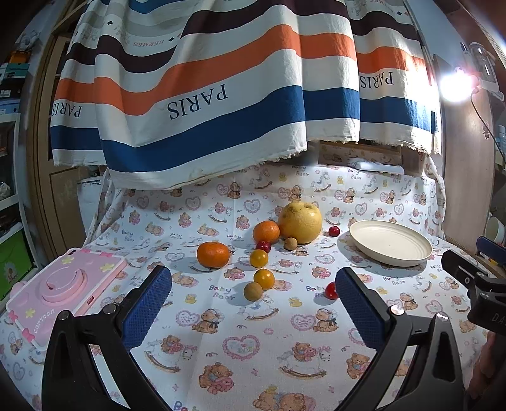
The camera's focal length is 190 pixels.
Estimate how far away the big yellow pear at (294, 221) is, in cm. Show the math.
Physical size: about 8.4 cm
Edges: (278, 220), (321, 225)
Size in the image = sqrt((321 - 278)^2 + (225 - 220)^2) = 43 px
Distance from the camera = focal length * physical size / size in the image = 190 * 8.4 / 43 = 37.1 cm
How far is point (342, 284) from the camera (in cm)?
9.4
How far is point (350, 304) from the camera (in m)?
0.08
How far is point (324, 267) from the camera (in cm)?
28.9
